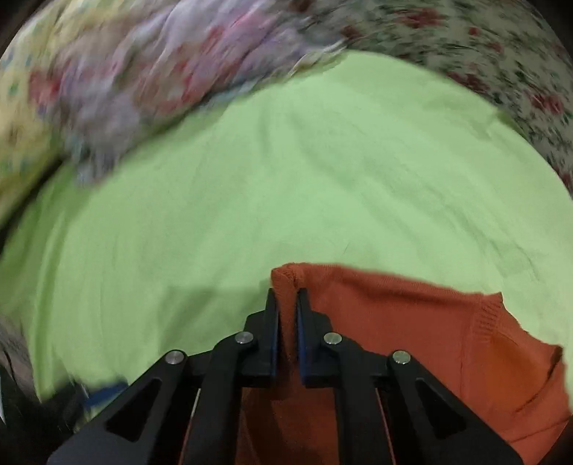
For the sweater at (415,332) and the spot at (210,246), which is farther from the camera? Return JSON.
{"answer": "spot at (210,246)"}
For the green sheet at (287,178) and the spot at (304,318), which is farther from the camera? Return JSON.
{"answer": "green sheet at (287,178)"}
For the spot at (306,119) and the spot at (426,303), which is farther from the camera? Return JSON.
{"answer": "spot at (306,119)"}
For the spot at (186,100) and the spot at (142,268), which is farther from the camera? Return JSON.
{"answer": "spot at (186,100)"}
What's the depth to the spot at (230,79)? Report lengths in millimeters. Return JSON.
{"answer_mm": 218}
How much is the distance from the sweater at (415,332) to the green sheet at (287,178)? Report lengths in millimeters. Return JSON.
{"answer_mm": 137}
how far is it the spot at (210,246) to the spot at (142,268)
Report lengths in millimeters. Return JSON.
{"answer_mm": 66}
